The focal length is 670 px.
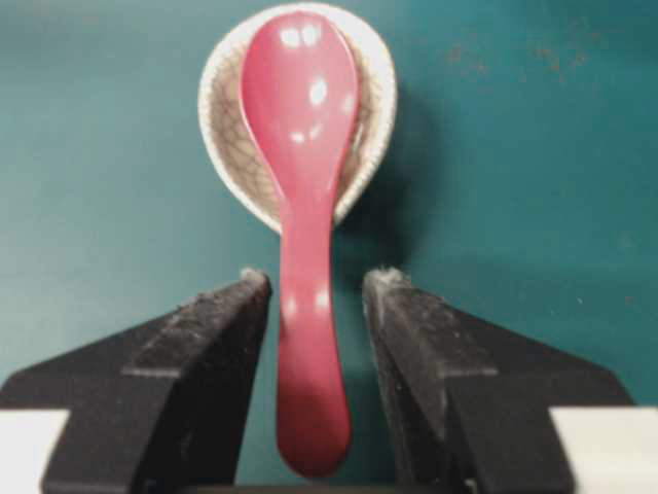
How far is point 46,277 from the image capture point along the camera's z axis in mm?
224

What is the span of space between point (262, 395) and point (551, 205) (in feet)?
0.36

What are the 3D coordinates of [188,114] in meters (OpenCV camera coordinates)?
(-0.052, -0.054, 0.254)

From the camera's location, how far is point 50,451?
0.250ft

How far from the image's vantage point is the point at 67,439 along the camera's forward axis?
3.01 inches

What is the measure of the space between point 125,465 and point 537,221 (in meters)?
0.17

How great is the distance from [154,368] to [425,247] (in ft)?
0.45

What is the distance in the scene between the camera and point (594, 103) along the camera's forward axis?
233 mm

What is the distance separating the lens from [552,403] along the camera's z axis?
7.8 centimetres

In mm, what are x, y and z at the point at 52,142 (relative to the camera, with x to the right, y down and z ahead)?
(-104, -44, 255)

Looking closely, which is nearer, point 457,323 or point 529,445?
point 529,445

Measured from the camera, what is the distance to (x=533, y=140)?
9.02 inches

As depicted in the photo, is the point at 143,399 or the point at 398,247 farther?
the point at 398,247

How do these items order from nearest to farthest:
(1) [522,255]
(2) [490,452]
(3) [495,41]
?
1. (2) [490,452]
2. (1) [522,255]
3. (3) [495,41]

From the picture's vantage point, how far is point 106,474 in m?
0.08

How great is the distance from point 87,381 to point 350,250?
0.14 m

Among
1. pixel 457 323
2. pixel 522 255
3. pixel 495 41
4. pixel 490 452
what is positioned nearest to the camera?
pixel 490 452

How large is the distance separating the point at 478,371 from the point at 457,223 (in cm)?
13.4

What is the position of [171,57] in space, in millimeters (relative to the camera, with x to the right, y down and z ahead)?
(-62, -81, 270)

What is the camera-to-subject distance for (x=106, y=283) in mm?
220

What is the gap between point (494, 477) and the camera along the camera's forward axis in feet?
0.25

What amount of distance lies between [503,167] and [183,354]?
0.16 m

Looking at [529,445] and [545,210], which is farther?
[545,210]
